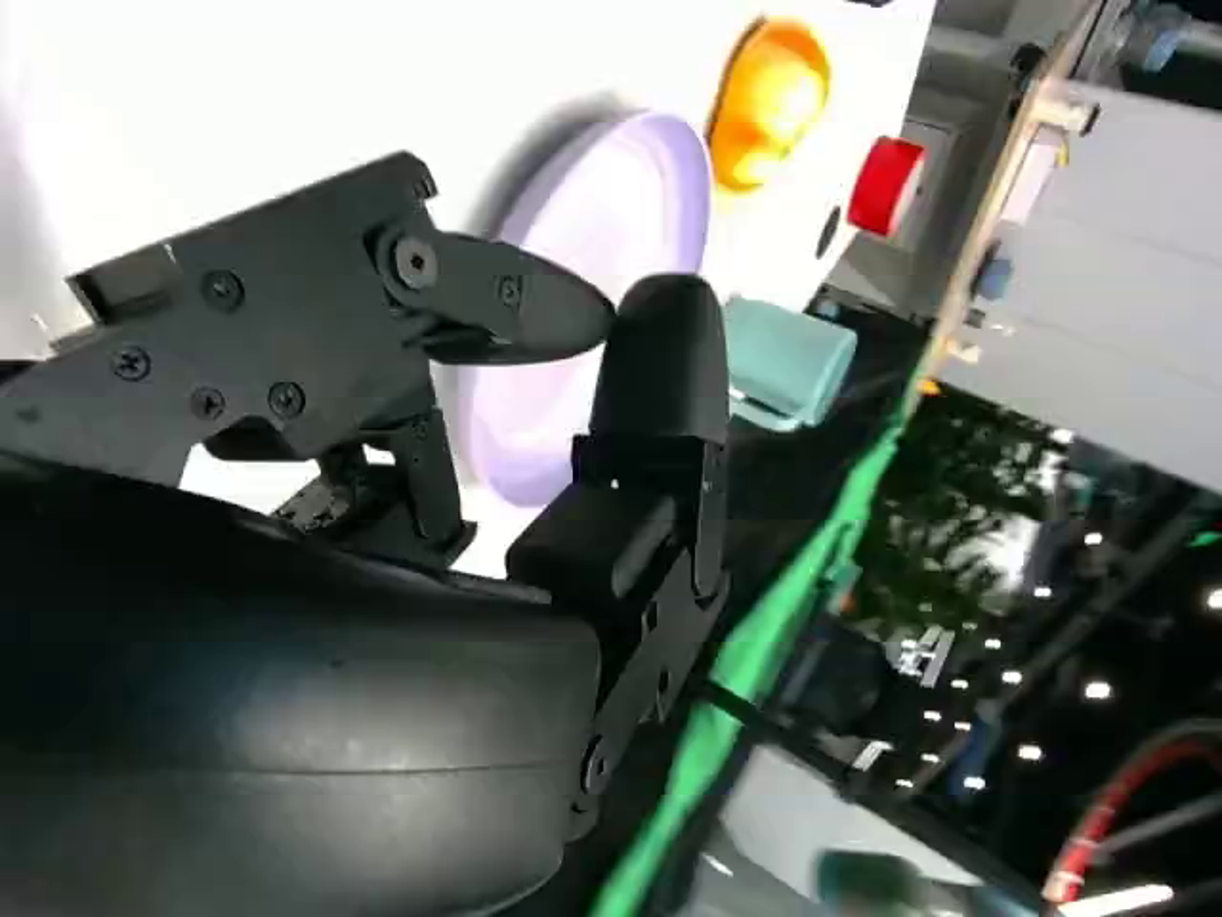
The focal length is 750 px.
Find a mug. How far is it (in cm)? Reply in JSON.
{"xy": [789, 373], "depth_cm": 55.0}
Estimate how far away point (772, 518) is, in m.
1.001
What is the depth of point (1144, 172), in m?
1.863
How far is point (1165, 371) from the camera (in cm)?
218.2
